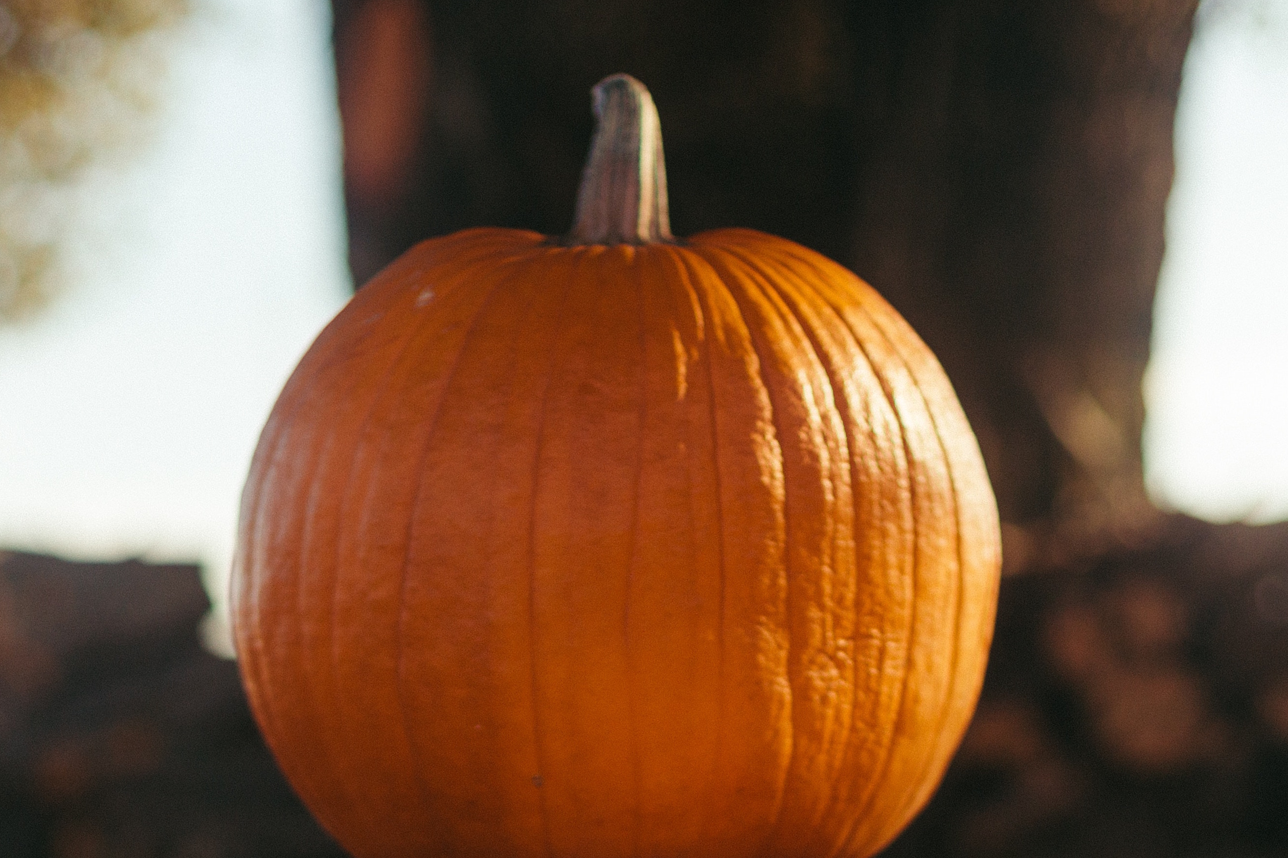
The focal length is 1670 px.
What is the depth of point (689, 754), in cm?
46.5
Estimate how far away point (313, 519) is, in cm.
48.3
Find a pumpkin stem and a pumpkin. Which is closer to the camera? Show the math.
Pumpkin stem: at (623, 172), depth: about 53.3 cm
Pumpkin: at (616, 561), depth: about 45.6 cm
Depths: 45.6 < 53.3
Closer: pumpkin
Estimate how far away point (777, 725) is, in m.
0.47
